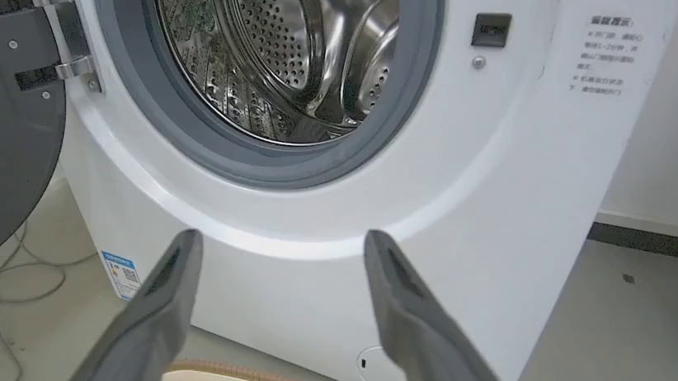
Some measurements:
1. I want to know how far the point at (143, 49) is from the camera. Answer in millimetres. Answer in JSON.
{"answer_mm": 436}
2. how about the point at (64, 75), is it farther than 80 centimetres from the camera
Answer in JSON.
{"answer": false}
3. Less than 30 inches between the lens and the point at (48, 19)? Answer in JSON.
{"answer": true}
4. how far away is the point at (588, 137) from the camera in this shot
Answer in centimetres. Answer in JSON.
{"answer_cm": 29.9}
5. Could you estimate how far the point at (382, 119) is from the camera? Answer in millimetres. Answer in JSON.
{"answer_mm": 357}
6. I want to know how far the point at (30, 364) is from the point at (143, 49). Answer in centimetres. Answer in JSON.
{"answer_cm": 54.9}
